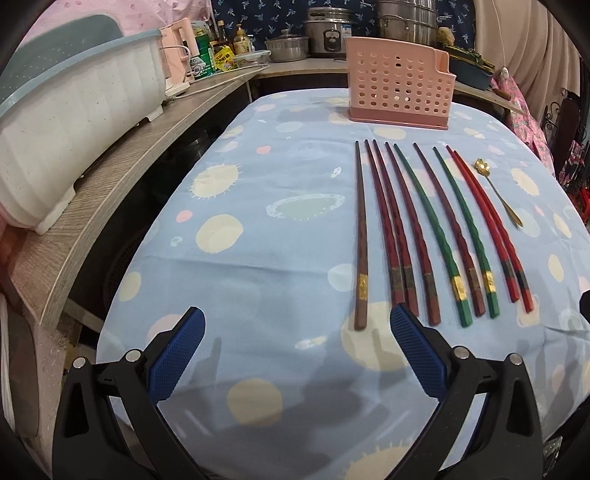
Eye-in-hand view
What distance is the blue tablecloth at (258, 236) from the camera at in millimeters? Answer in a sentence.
The depth is 197 millimeters.
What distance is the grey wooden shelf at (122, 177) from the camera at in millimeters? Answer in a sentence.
The depth is 184 millimeters.
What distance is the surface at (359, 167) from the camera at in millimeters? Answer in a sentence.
The depth is 243 millimeters.
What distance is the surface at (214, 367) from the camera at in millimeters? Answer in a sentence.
The depth is 129 millimeters.
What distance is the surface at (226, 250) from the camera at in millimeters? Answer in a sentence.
The depth is 192 millimeters.
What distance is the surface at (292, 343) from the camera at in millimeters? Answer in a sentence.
The depth is 137 millimeters.
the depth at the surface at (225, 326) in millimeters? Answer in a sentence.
The depth is 148 millimeters.
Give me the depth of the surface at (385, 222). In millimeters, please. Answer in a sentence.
Its depth is about 188 millimeters.
